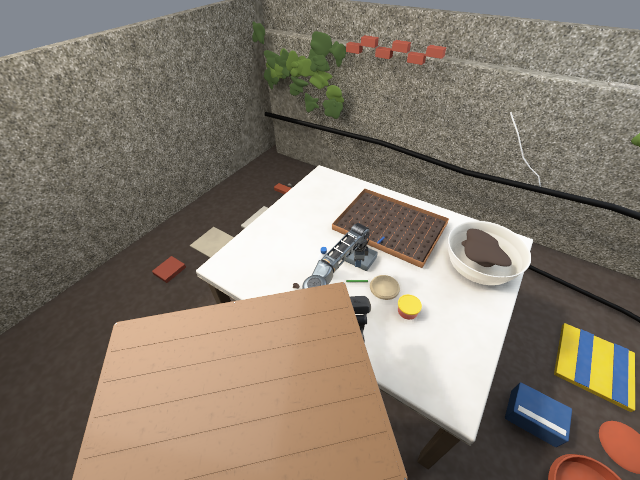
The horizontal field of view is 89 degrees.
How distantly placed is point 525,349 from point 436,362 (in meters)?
1.236

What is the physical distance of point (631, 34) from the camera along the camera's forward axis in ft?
6.618

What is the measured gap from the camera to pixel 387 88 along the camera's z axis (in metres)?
2.835

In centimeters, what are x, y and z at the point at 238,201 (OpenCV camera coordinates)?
(-87.0, -41.1, 348.5)

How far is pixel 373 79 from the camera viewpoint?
2856 mm

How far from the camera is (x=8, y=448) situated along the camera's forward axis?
1.914 metres

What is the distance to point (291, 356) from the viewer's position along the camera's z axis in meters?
0.950

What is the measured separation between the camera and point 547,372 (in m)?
2.151

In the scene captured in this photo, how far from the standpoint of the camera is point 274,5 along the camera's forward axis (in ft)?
10.517

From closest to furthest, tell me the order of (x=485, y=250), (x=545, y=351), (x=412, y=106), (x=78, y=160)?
(x=485, y=250)
(x=545, y=351)
(x=78, y=160)
(x=412, y=106)

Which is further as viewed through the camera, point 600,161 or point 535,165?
point 535,165

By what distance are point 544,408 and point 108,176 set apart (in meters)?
3.443

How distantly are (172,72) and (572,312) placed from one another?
12.240ft

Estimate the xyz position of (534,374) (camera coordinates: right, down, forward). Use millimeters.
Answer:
(1409, 884, 2144)

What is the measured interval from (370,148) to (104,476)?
3.121 metres

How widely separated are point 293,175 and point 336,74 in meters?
1.195

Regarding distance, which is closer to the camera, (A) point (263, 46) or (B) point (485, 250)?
(B) point (485, 250)

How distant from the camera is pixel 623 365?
83.76 inches

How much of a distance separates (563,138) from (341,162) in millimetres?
1995

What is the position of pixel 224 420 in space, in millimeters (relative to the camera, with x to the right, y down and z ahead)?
(-244, 461, 834)

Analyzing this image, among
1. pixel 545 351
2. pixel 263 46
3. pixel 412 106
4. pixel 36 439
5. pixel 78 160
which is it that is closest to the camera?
pixel 36 439

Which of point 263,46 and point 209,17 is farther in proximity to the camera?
point 263,46

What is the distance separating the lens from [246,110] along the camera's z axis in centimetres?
364.6
